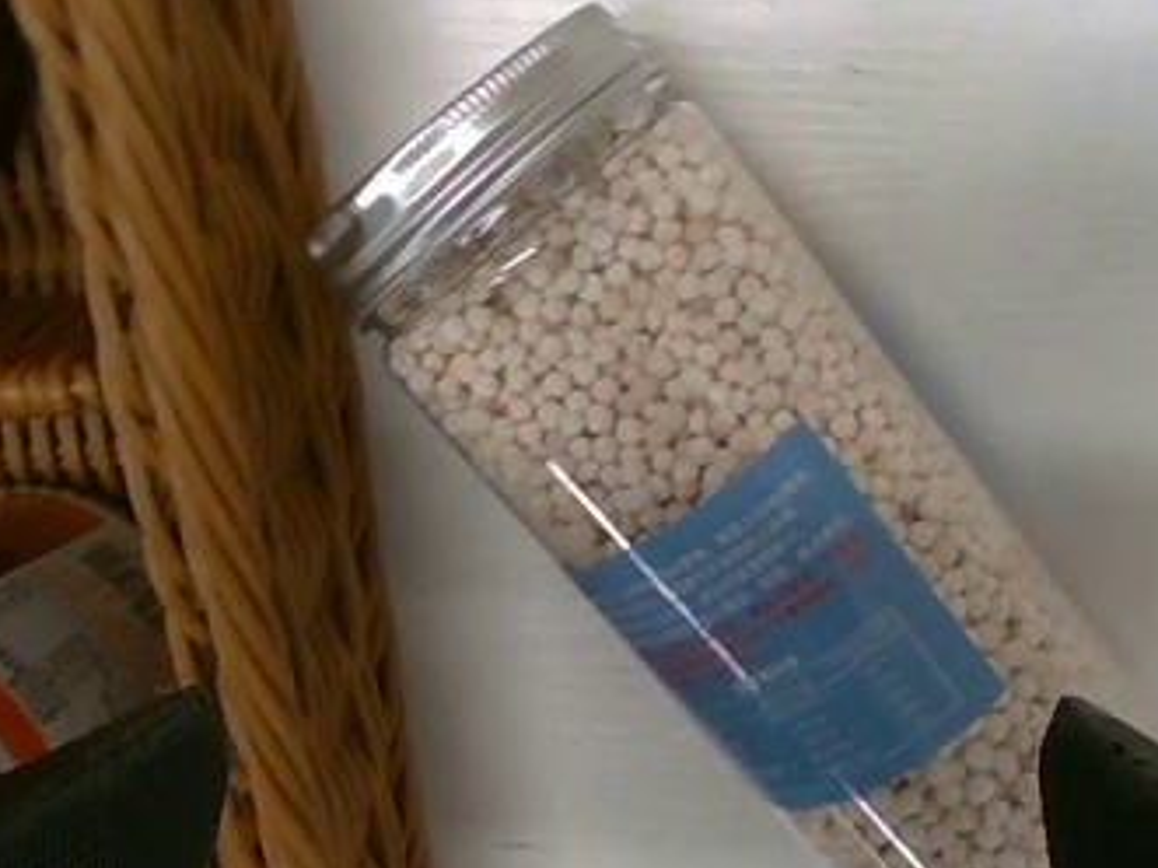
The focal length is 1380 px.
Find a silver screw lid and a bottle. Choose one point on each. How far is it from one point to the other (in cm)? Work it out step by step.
Silver screw lid: pixel (456, 166), depth ~ 17.3 cm
Bottle: pixel (565, 260), depth ~ 18.3 cm
Difference in the image plane ~ 1.6 cm
Depth difference = 18.3 - 17.3 = 1.0 cm
Total distance = sqrt(difference in the image plane**2 + depth difference**2) = sqrt(1.6**2 + 1.0**2) = 1.9 cm
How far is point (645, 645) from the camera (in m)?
0.202
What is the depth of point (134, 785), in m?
0.125
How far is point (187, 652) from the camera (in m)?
0.205
